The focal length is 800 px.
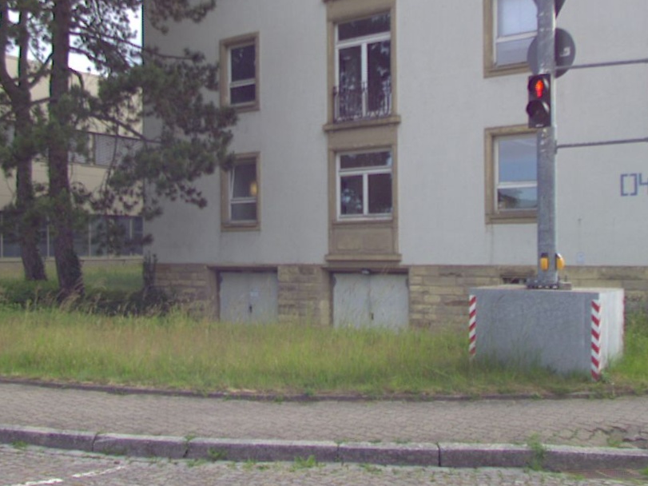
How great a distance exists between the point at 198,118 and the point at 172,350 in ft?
39.3

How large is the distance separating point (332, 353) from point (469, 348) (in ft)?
8.70

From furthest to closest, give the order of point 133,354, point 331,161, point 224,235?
point 224,235
point 331,161
point 133,354

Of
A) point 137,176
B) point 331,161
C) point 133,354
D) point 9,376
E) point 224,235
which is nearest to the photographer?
point 9,376

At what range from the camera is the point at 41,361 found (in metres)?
9.30

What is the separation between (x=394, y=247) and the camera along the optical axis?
20.8 metres

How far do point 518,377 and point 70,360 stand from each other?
5.15 m

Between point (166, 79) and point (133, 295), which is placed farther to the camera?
point (133, 295)

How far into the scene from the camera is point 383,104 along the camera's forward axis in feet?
68.5

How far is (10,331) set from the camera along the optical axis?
11.0 m

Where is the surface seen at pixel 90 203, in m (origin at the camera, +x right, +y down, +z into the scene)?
(-5.53, -0.91, 18.49)

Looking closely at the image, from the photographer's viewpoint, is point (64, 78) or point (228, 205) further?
point (228, 205)

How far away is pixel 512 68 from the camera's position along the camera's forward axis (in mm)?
19122

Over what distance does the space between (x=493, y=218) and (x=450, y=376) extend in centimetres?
1126

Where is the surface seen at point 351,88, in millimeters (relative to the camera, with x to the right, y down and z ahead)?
(801, -4446, 23701)

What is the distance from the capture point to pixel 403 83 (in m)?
20.7

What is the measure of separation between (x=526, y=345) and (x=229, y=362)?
3.33m

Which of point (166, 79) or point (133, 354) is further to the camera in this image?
point (166, 79)

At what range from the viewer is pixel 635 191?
58.0 feet

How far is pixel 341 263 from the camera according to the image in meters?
21.7

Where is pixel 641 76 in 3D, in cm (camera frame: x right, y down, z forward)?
(677, -348, 1760)

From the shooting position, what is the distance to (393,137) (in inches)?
822

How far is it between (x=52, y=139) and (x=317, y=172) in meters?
7.83
